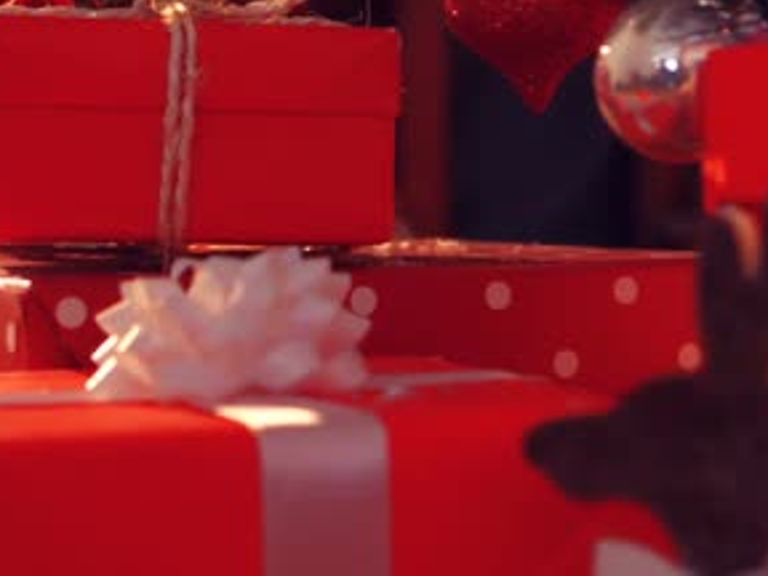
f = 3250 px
The depth of the small red gift box at pixel column 116, row 148 is 1.21m.
From the viewpoint of this photo, the silver ball ornament at pixel column 665, row 70 is 1.08m away.
Measured from the camera, the spot at column 670, row 281 is 1.27m away.
The depth of the spot at column 262, row 377 is 1.06m.
The segment joining the small red gift box at pixel column 116, row 148 and the silver ball ornament at pixel column 665, row 70 has a length of 0.24m.
In camera coordinates, the spot at column 209, row 36 has a depth of 1.22m.
The white ribbon bow at pixel column 230, row 332 sits 1.06m from the camera.
